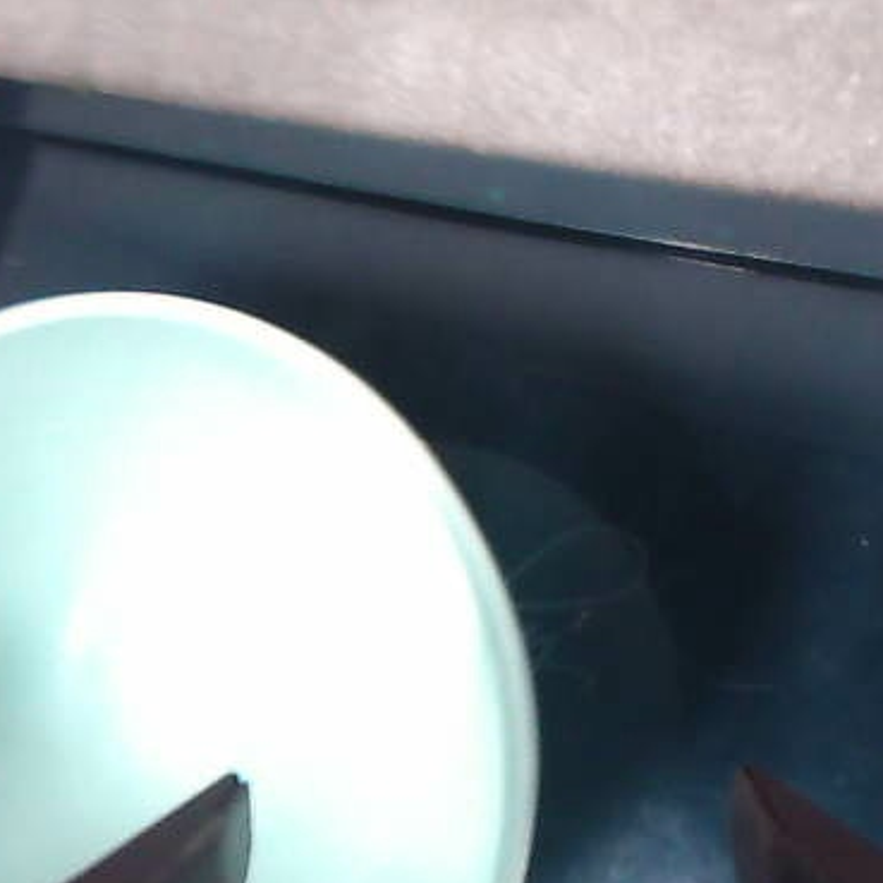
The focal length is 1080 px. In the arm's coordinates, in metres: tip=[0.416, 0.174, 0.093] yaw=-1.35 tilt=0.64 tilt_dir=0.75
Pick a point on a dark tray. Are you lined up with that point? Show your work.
Dark tray: pixel (845, 496)
Where the gripper would land, going straight down: (494, 806)
Error right in the image ≈ 0.038 m
Error up in the image ≈ 0.045 m
Image right, in the arm's axes = (cos(yaw), sin(yaw)) = (cos(-1.35), sin(-1.35)) = (0.219, -0.976)
Image up, in the arm's axes = (-sin(yaw), cos(yaw)) = (0.976, 0.219)
Move = error right × image right + error up × image up = 0.038 × (0.219, -0.976) + 0.045 × (0.976, 0.219) = (0.052, -0.027) m
New position = tip + move = (0.416, 0.174) + (0.052, -0.027) = (0.468, 0.147) m
Length of the move = √(0.052² + (-0.027)²) = 0.059 m
Lined up (within 0.02 m)? 0.059 ≥ 0.02, so no
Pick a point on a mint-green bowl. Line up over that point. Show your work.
Mint-green bowl: pixel (113, 551)
Where the gripper would land, going straight down: (494, 806)
Error right in the image ≈ -0.082 m
Error up in the image ≈ 0.038 m
Image right, in the arm's axes = (cos(yaw), sin(yaw)) = (cos(-1.35), sin(-1.35)) = (0.219, -0.976)
Image up, in the arm's axes = (-sin(yaw), cos(yaw)) = (0.976, 0.219)
Move = error right × image right + error up × image up = -0.082 × (0.219, -0.976) + 0.038 × (0.976, 0.219) = (0.019, 0.088) m
New position = tip + move = (0.416, 0.174) + (0.019, 0.088) = (0.435, 0.262) m
Length of the move = √(0.019² + 0.088²) = 0.090 m
Lined up to begin with (within 0.02 m)? 0.090 ≥ 0.02, so no
